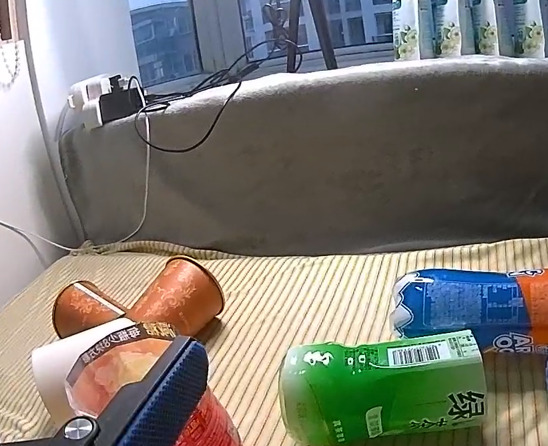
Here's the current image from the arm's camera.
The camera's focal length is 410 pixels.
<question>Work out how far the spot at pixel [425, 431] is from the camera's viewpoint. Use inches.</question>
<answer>8.4 inches</answer>
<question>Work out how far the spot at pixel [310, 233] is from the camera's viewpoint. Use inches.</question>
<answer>20.5 inches</answer>
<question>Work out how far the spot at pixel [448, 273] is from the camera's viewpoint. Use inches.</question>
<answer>10.6 inches</answer>
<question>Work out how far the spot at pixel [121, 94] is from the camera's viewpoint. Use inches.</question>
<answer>23.0 inches</answer>
